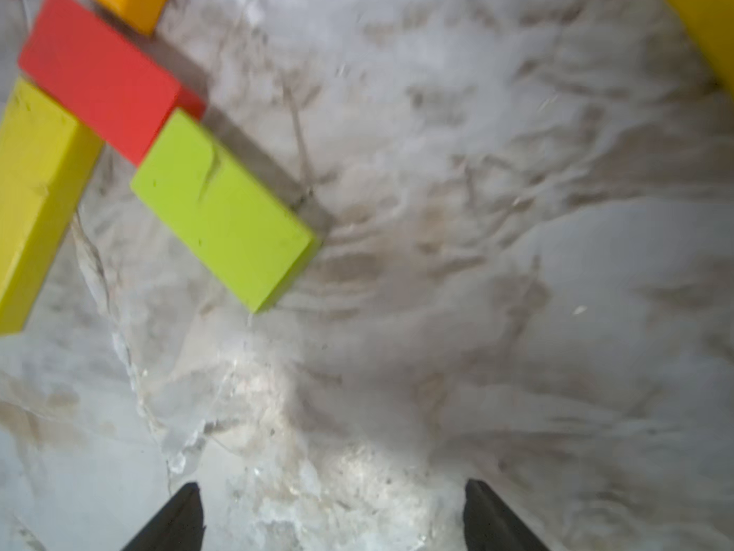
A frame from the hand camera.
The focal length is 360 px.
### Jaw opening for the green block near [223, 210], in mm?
roughly 31 mm

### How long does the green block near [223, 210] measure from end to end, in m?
roughly 0.061 m

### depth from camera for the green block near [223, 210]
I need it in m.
roughly 0.113 m

